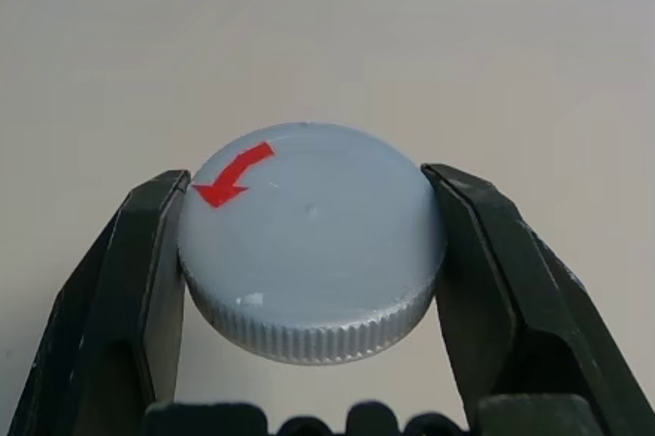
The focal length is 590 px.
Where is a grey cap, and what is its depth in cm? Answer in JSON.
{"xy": [314, 239], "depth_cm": 10.6}
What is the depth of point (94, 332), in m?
0.08
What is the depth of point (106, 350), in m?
0.08
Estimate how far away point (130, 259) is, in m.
0.09
